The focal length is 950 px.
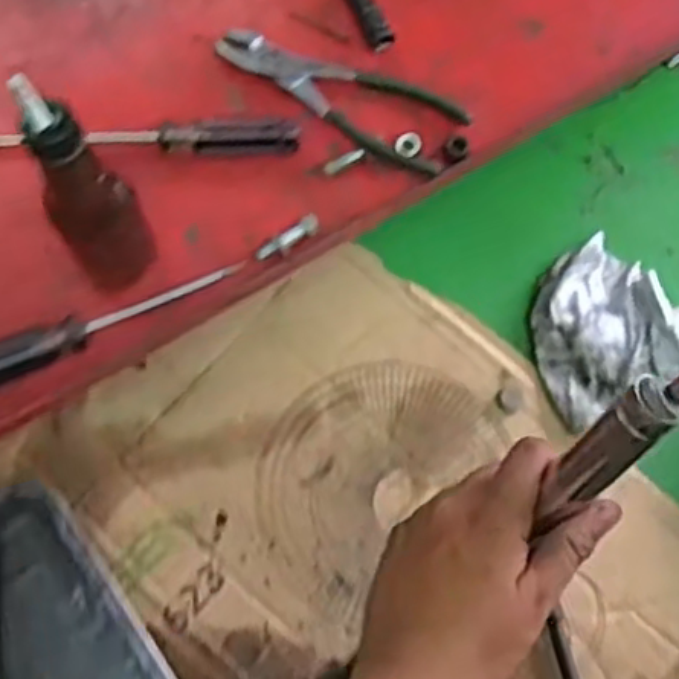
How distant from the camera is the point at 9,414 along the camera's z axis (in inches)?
25.76

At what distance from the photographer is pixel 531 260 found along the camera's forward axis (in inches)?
33.30

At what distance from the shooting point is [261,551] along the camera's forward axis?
76.0 centimetres

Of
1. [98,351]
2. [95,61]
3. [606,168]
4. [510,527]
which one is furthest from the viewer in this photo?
[606,168]

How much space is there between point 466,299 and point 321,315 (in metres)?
0.135

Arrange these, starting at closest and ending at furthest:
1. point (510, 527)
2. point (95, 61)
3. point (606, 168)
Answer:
point (510, 527)
point (95, 61)
point (606, 168)

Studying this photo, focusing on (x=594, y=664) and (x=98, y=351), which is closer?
(x=98, y=351)

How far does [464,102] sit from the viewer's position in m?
0.709

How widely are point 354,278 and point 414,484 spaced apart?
182mm

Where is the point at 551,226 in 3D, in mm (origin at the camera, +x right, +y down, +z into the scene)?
(193, -103, 851)

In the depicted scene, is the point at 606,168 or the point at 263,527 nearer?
the point at 263,527

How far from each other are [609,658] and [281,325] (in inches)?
14.62

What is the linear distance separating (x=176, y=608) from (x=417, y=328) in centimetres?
29.9

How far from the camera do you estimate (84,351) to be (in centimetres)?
64.7

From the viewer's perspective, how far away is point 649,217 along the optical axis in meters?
0.839

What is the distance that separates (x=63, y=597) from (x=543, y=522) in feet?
1.340

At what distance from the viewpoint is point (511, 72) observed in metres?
0.720

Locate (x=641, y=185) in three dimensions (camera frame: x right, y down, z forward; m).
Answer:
(0.277, -0.142, 0.856)

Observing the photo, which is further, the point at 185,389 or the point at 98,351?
the point at 185,389

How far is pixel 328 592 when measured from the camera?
0.752 metres

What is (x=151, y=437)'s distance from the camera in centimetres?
77.9

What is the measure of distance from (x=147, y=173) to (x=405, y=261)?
0.906 feet

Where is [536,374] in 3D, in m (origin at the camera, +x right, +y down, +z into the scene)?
(0.167, 0.029, 0.798)
